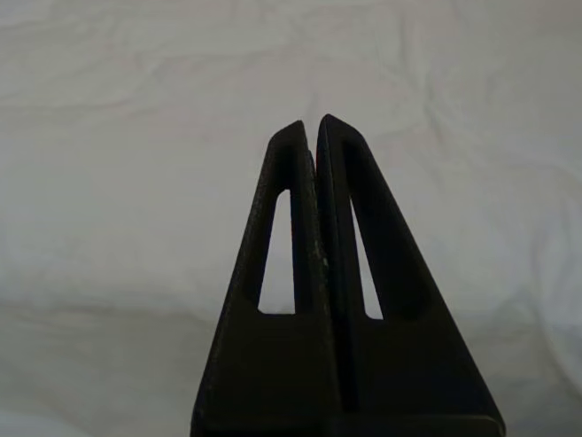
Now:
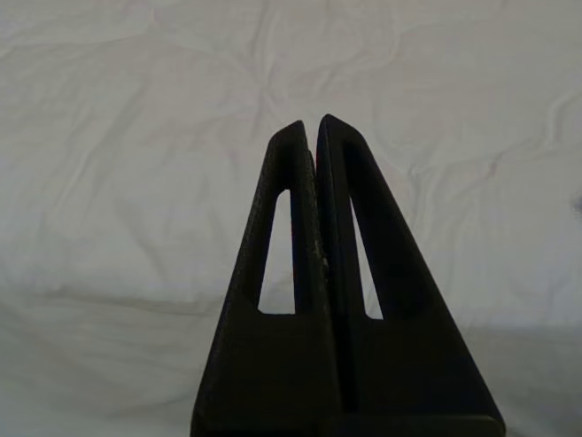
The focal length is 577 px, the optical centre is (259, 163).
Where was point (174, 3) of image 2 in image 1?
[306, 13]
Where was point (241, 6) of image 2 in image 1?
[372, 15]
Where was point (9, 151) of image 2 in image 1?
[200, 169]
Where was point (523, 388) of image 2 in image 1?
out of view
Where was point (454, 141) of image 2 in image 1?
out of view
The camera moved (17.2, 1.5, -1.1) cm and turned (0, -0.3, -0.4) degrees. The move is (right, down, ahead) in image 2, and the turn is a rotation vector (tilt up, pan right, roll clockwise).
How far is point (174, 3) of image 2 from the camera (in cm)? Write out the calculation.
Match in image 1: (306, 13)
Lens distortion: small
Corrected for the turn = (306, 13) rotated by (0, 0.3, 0.4) degrees = (310, 13)
Disparity in x = 310 − 174 = 136 px
Pixels from centre = 310 − 259 = 51 px
Depth = (focal length × move right − pixels from centre × move ahead) ÷ disparity = (577 × 17.2 − 51 × (-1.1)) ÷ 136 = (9924.4 − (-56.1)) ÷ 136 = 9980.5 ÷ 136 = 73.4 cm
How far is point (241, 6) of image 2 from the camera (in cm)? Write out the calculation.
Match in image 1: (372, 15)
Lens distortion: small
Corrected for the turn = (372, 15) rotated by (0, 0.3, 0.4) degrees = (376, 16)
Disparity in x = 376 − 241 = 135 px
Pixels from centre = 376 − 259 = 117 px
Depth = (focal length × move right − pixels from centre × move ahead) ÷ disparity = (577 × 17.2 − 117 × (-1.1)) ÷ 135 = (9924.4 − (-128.7)) ÷ 135 = 10053.1 ÷ 135 = 74.5 cm
